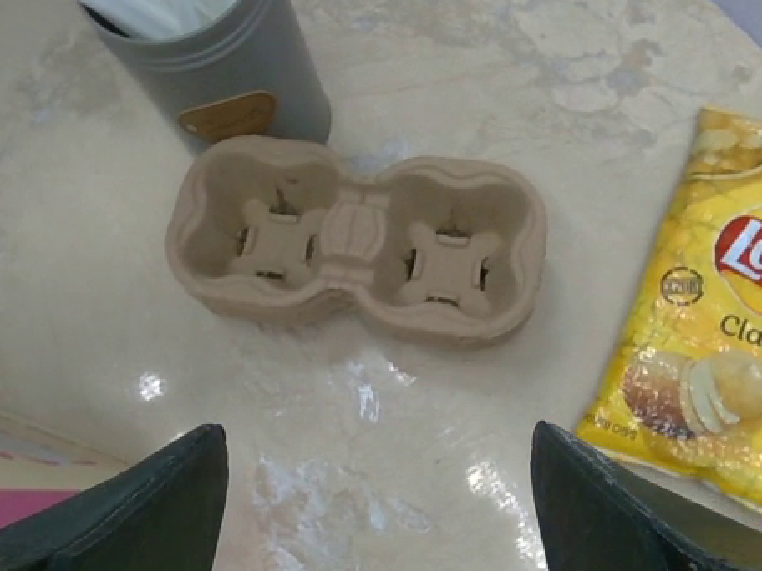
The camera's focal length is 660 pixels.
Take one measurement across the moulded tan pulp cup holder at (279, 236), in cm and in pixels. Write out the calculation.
True size ≈ 21.1 cm
Edges: (172, 219), (541, 260)
Size in pixels = √((541 − 172)² + (260 − 219)²) = 371 px
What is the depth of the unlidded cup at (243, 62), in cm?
38.4
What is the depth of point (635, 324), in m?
0.389
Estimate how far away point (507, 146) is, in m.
0.449
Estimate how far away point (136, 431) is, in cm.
43.6
